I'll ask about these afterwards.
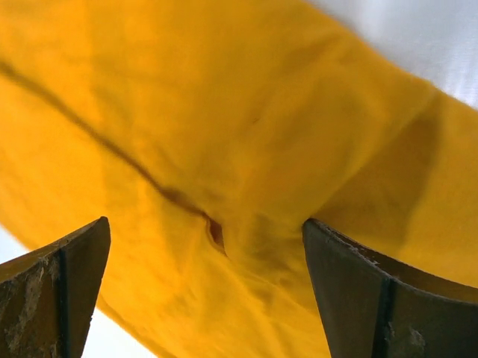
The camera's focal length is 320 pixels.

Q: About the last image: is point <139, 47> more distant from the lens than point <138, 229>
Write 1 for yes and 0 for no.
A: 0
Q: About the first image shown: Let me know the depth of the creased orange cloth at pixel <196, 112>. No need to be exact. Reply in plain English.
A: Around 151mm.
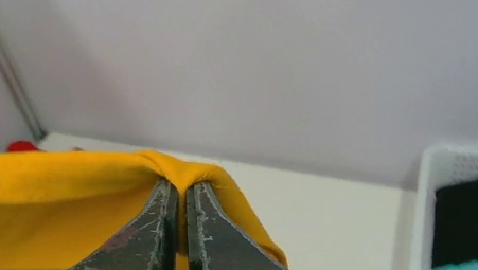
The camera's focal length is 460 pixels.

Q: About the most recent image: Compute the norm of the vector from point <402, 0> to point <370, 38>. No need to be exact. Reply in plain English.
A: ~76mm
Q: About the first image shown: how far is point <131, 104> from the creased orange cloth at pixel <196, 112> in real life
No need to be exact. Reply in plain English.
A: About 37mm apart.
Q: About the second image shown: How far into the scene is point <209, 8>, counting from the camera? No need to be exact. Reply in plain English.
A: Maybe 787mm.
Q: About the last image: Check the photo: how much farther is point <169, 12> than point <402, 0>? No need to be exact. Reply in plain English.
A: By about 141mm.
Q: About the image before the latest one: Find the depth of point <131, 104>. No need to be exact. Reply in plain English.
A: Depth: 161mm.
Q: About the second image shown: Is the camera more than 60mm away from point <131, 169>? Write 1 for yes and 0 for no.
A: 1
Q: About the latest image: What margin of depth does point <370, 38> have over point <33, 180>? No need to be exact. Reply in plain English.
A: Point <370, 38> sits 580mm further back.
